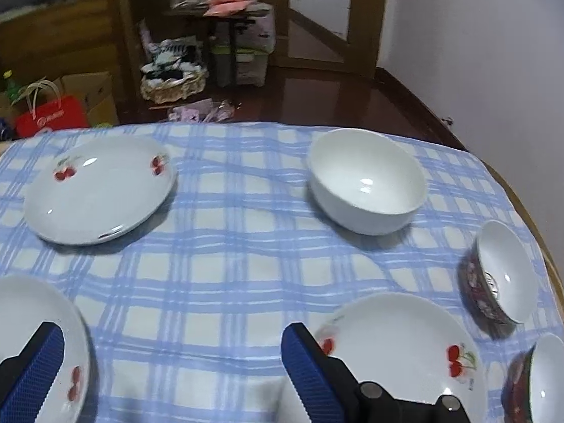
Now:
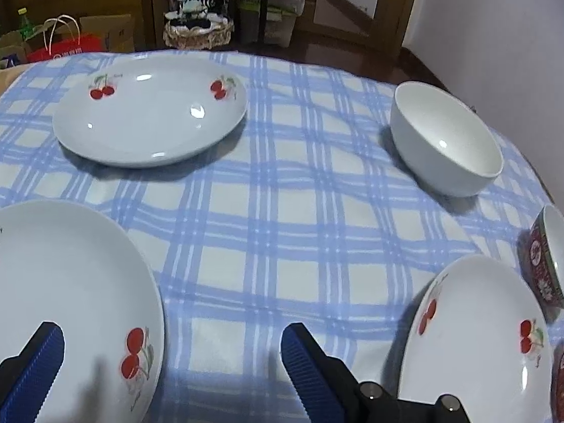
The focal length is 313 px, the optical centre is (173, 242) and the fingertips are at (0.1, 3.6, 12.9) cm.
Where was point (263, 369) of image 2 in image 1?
[164, 397]
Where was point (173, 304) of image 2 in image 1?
[101, 350]
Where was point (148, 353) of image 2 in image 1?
[81, 384]
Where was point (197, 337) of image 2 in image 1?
[116, 374]
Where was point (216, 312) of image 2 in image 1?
[133, 356]
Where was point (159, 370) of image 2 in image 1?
[84, 395]
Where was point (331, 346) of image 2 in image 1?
[221, 383]
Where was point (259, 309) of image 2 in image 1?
[164, 353]
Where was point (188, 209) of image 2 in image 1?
[122, 277]
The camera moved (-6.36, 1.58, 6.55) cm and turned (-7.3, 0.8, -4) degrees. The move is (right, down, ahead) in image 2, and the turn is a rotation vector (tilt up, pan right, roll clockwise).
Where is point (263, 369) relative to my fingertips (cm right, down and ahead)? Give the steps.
In image 1: (164, 397)
Lens distortion: too large to triangulate
Estimated depth ~ 14.9 cm
Right of the camera ~ 4.7 cm
Down from the camera ~ 6.7 cm
Offset = (right, down, depth) - fingertips = (4.7, 6.7, 14.9) - (0.1, 3.6, 12.9) = (4.6, 3.1, 2.0) cm
Would closing now pinch that exact spot? no
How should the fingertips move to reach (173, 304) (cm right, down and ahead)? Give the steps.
In image 1: (101, 350)
Lens distortion: too large to triangulate
Estimated depth ~ 17.0 cm
Right of the camera = (x - centre x) * depth / focal length = (173 - 173) * 17.0 / 313 = 0.0 cm
Down from the camera = (y - centre y) * depth / focal length = (304 - 242) * 17.0 / 313 = 3.4 cm
Offset = (right, down, depth) - fingertips = (0.0, 3.4, 17.0) - (0.1, 3.6, 12.9) = (-0.1, -0.2, 4.1) cm
Would closing now pinch that exact spot? no
